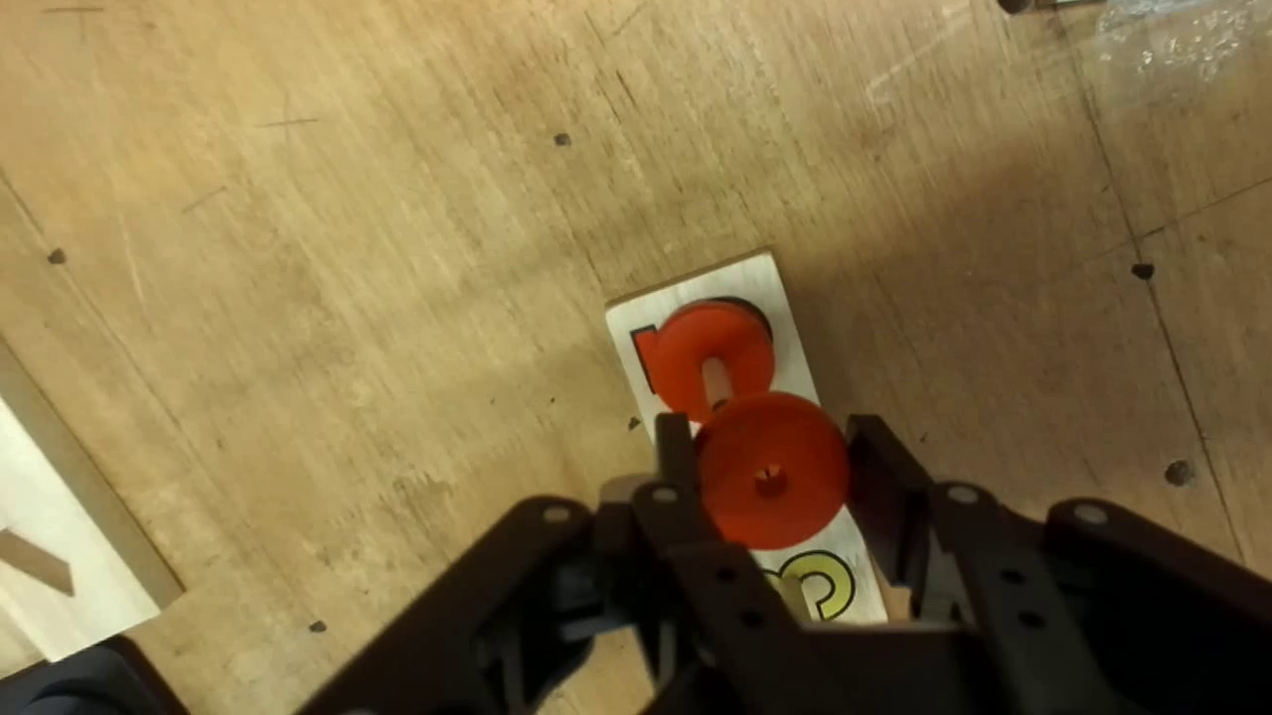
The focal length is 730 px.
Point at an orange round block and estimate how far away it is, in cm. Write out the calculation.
Location: (770, 440)
Edges: (764, 393), (783, 547)
Span in the image = √((783 - 764)² + (547 - 393)²) = 155 px
True span ≈ 3.6 cm
Distance = focal length × true span / span in the image = 730 × 3.6 / 155 = 17.0 cm
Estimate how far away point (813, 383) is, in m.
0.235
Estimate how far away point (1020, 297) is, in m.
0.224
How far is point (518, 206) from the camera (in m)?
0.225
